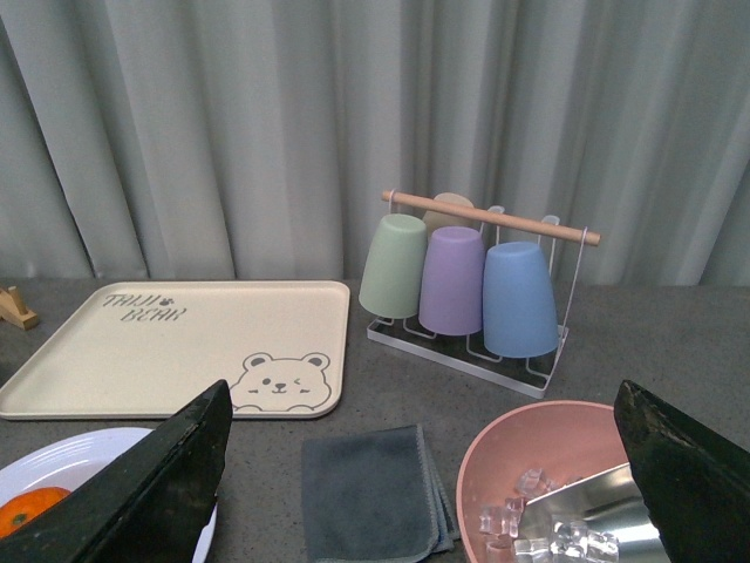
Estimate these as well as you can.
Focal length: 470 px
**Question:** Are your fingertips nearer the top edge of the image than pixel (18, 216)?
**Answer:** No.

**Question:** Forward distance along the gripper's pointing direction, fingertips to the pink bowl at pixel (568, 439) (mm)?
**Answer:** About 196 millimetres along the axis.

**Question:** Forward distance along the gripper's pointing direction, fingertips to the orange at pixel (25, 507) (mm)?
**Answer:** About 142 millimetres along the axis.

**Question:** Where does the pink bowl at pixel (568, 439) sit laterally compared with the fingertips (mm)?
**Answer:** Maybe 152 millimetres right.

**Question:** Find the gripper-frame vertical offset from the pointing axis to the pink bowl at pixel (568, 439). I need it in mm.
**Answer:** 234 millimetres down in the tool frame.

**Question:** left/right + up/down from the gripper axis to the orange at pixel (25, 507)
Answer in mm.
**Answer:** It's 273 millimetres left and 250 millimetres down.

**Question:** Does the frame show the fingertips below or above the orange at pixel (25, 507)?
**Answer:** In the frame, the fingertips are above the orange at pixel (25, 507).

